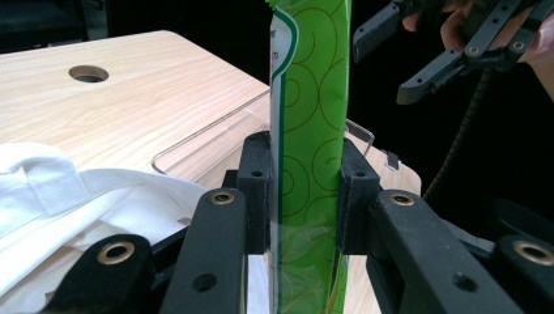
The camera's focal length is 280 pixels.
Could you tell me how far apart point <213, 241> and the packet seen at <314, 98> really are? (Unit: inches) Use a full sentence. Point <213, 241> and the packet seen at <314, 98> are 1.9 inches apart.
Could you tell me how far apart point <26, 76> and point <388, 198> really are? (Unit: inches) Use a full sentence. Point <26, 76> and point <388, 198> are 18.5 inches apart.
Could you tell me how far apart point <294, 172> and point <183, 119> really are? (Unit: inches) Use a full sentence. Point <294, 172> and point <183, 119> are 13.9 inches apart.
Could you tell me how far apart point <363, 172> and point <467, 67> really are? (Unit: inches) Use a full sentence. Point <363, 172> and point <467, 67> are 6.0 inches apart.
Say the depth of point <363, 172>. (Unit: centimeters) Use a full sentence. Point <363, 172> sits 8.5 centimeters from the camera.
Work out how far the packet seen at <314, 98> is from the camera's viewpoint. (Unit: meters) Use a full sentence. The camera is separated from the packet seen at <314, 98> by 0.084 meters.
